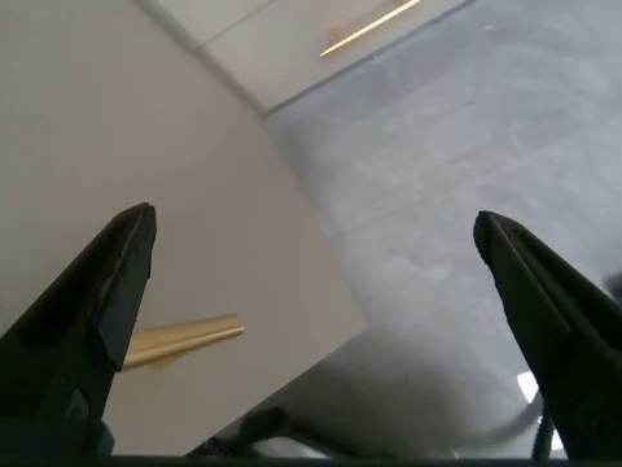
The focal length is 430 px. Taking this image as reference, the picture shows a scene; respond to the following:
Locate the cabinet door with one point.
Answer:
(69, 130)

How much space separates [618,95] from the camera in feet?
2.196

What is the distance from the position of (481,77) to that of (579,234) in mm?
300

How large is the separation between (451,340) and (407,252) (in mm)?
159

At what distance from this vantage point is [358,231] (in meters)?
0.767

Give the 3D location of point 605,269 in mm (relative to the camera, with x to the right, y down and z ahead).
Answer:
(438, 53, 652)

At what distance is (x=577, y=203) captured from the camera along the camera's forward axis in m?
0.671

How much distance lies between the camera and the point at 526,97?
0.707 m

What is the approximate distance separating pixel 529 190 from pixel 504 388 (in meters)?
0.314

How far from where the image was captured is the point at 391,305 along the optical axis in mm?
733

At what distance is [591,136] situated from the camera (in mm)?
674

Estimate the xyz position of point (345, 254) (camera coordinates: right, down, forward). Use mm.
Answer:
(59, 39, 771)

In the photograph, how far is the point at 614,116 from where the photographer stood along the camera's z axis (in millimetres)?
668

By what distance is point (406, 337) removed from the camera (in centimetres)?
72.1

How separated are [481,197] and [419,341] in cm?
25.9
